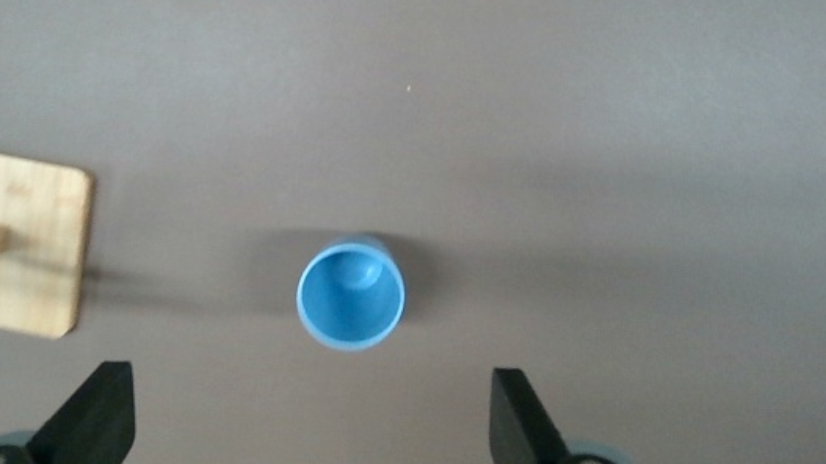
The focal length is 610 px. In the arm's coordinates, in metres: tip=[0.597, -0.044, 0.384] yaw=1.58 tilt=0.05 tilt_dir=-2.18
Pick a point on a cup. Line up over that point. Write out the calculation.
Cup: at (351, 295)
Where the gripper would land: (359, 215)
Offset right in the picture ≈ -0.009 m
Offset up in the picture ≈ -0.072 m
Picture right, in the arm's axes = (cos(yaw), sin(yaw)) = (cos(1.58), sin(1.58)) = (-0.009, 1.000)
Picture up, in the arm's axes = (-sin(yaw), cos(yaw)) = (-1.000, -0.009)
Move = offset right × picture right + offset up × picture up = -0.009 × (-0.009, 1.000) + (-0.072) × (-1.000, -0.009) = (0.072, -0.008) m
New position = tip + move = (0.597, -0.044) + (0.072, -0.008) = (0.669, -0.052) m
Distance to move = √(0.072² + (-0.008)²) = 0.072 m
Lined up to begin with (within 0.02 m)? 0.072 ≥ 0.02, so no
